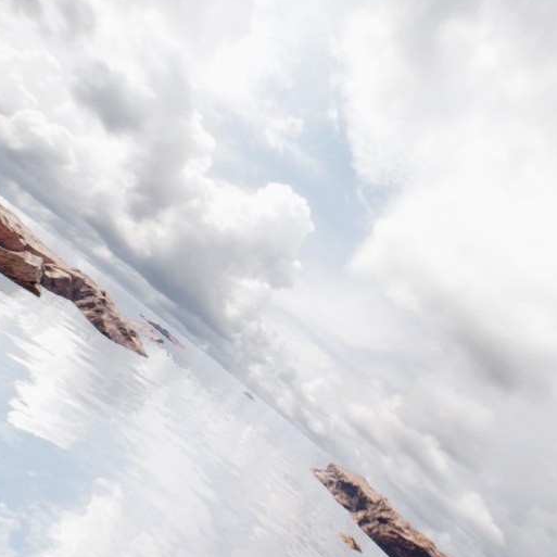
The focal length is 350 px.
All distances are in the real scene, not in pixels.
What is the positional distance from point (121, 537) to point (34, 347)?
47607mm

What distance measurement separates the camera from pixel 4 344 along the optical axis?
60546mm

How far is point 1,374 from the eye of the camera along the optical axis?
50.8 metres

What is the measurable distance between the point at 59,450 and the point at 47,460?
370 centimetres

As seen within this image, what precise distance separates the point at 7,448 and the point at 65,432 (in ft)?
39.6

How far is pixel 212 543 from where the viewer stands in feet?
164

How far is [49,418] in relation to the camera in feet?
161

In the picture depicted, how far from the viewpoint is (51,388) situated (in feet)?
191

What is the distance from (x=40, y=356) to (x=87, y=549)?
46.4 m

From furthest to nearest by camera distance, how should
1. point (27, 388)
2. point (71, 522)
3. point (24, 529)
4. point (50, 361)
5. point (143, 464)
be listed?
point (50, 361) > point (143, 464) > point (27, 388) > point (71, 522) > point (24, 529)

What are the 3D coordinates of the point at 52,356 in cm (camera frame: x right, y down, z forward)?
(-4857, 1720, 7168)

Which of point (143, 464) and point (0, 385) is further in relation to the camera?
point (143, 464)

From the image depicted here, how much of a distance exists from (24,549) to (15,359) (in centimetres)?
3981

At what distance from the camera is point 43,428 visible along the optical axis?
150ft

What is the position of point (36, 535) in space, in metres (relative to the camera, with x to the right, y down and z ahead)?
(-22.47, 23.99, 29.78)

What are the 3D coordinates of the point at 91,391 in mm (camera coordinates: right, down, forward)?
(-39242, 24061, 69815)

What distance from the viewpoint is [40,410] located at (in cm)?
4926

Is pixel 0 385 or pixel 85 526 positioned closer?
pixel 85 526

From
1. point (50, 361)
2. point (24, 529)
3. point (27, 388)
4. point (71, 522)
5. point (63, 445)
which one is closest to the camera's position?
point (24, 529)

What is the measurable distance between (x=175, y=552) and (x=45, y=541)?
18.2m

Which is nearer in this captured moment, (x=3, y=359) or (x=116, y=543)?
(x=116, y=543)

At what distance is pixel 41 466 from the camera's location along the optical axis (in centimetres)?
3872

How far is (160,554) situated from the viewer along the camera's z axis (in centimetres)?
3952
